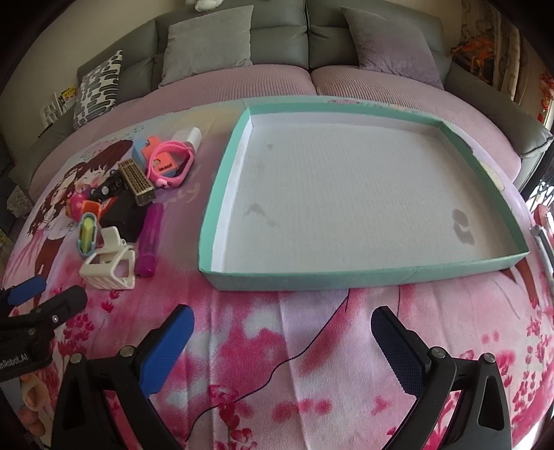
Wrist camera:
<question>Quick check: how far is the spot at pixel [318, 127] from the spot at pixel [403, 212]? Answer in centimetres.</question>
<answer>~15.9 cm</answer>
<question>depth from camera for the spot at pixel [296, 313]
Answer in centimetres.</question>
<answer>~12.9 cm</answer>
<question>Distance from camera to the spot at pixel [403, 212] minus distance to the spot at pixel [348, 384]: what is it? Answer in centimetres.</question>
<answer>~6.2 cm</answer>
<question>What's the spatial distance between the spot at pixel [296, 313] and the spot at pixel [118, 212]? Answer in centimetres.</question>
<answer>~18.4 cm</answer>
